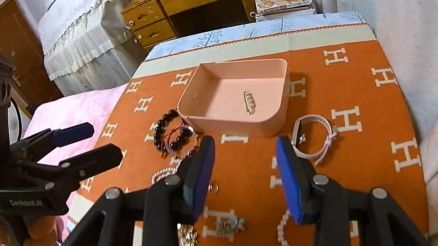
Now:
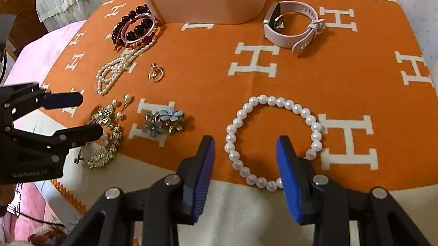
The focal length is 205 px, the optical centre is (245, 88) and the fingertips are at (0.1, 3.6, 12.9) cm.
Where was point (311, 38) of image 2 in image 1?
[327, 150]
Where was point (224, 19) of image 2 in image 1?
[256, 134]
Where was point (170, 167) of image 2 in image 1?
out of view
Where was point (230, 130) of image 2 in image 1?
[279, 229]
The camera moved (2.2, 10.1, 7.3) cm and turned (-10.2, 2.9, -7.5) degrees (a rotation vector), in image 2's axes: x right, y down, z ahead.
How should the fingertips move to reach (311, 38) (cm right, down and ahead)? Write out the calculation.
In image 1: (327, 150)
Lens distortion: too large to triangulate
Depth by eye: about 19.4 cm
Right of the camera: about 6.7 cm
Down from the camera: about -5.1 cm
From the fingertips = (right, down, depth) - fingertips = (6.7, -5.1, 19.4) - (0.1, 3.6, 12.9) = (6.6, -8.7, 6.5) cm
Is that point where the fingertips would close? no
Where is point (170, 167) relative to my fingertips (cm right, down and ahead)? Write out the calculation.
In image 1: out of view, so can't triangulate
Depth by eye: about 15.2 cm
Right of the camera: about -6.2 cm
Down from the camera: about 6.6 cm
From the fingertips = (right, down, depth) - fingertips = (-6.2, 6.6, 15.2) - (0.1, 3.6, 12.9) = (-6.3, 3.0, 2.3) cm
Is that point where the fingertips would close? no
